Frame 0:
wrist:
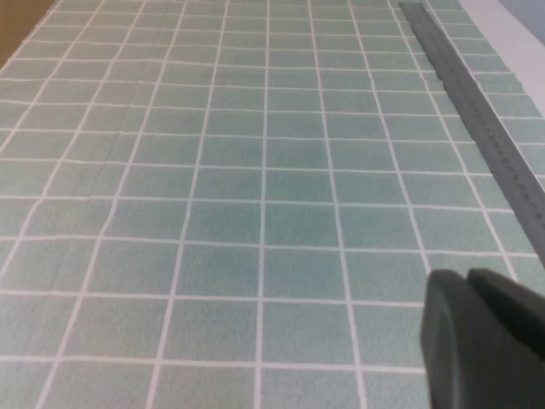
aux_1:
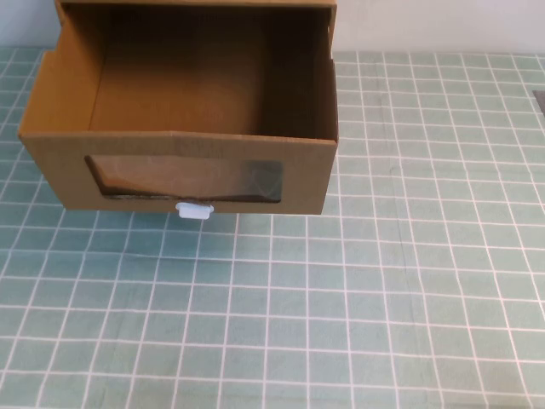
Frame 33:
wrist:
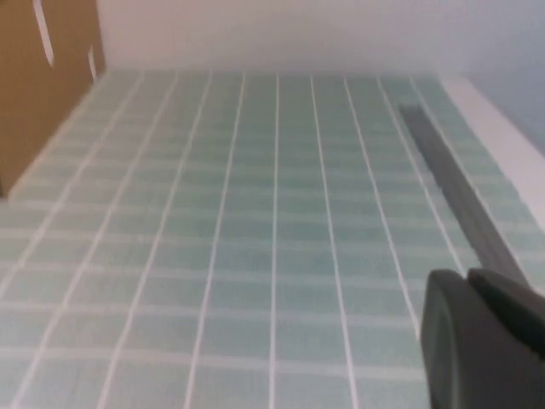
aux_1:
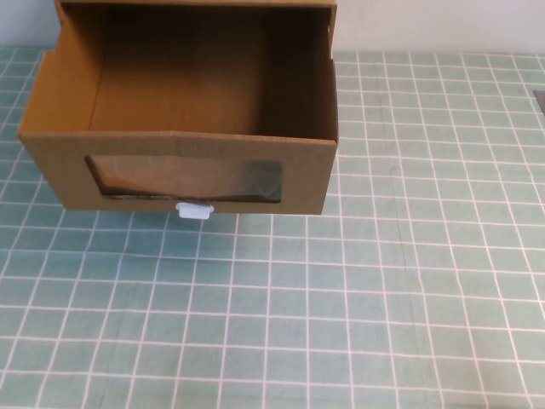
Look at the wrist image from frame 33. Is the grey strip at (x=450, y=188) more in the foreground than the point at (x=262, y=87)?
yes

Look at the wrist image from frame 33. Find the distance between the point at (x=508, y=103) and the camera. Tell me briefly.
Looks like 31.4 in.

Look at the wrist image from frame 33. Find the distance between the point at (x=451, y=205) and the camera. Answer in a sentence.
I'd estimate 19.0 in.

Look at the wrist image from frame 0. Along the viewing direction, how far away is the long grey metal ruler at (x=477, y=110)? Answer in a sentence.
Its depth is about 17.3 in.

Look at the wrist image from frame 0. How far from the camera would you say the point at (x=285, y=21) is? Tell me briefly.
23.0 in.

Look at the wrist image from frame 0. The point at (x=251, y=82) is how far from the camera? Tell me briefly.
Roughly 18.5 in from the viewpoint.

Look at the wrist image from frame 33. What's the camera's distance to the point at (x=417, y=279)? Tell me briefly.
Somewhere near 15.4 in.

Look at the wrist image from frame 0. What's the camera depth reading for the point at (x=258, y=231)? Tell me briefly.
About 12.7 in.

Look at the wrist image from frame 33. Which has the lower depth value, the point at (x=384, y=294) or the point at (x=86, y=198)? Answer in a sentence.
The point at (x=384, y=294) is closest.

